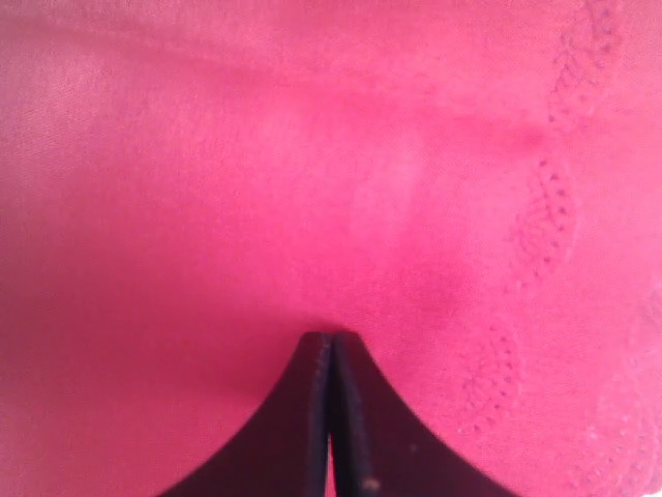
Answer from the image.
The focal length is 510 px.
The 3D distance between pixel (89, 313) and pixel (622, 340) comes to 11.4 cm.
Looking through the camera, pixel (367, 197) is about 10.7 cm away.
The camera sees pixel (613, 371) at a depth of 10.7 cm.
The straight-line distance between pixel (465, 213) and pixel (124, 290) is 7.5 cm.
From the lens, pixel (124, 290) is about 11.3 cm away.
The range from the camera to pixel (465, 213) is 10.6 cm.
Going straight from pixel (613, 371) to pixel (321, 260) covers 6.5 cm.
